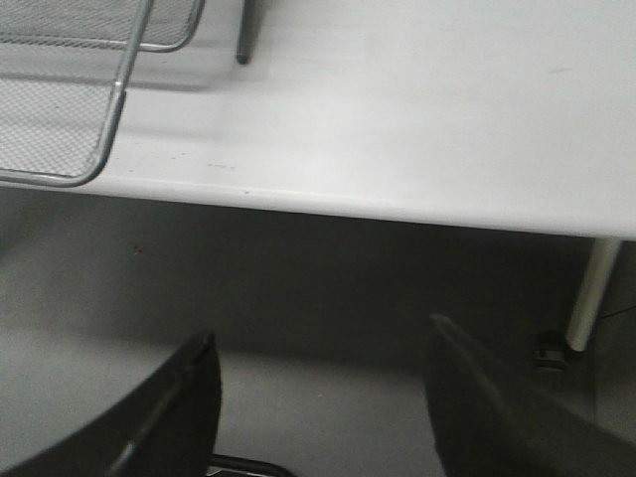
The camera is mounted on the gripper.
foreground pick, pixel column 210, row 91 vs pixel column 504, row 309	pixel column 210, row 91
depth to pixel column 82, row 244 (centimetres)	118
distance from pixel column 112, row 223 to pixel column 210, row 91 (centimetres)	90
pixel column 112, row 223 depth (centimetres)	119
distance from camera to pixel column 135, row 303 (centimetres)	112
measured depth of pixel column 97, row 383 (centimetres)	107
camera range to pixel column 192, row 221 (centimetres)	118
